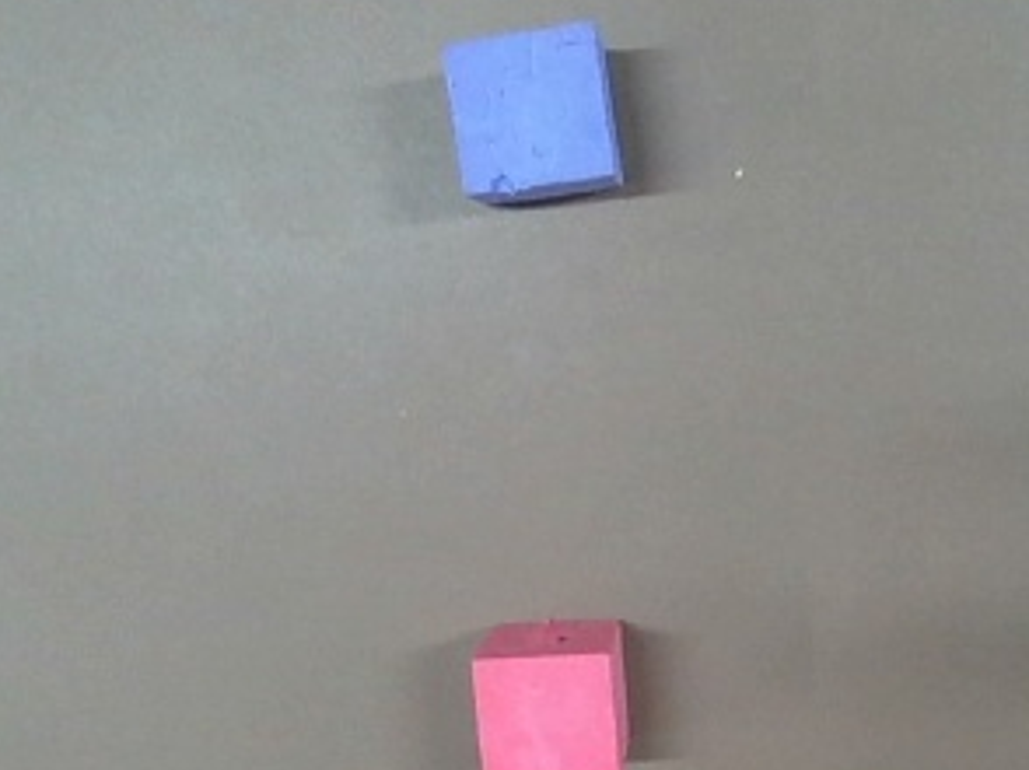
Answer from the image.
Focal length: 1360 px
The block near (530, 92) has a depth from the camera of 21in.
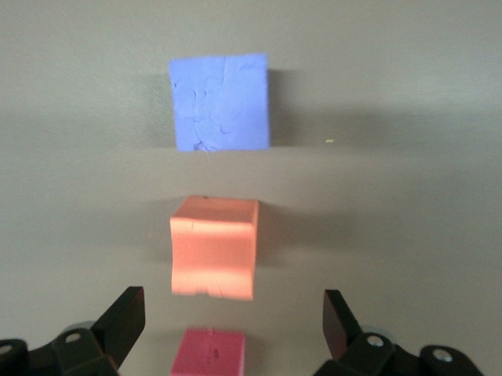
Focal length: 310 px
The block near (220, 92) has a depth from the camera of 7in.
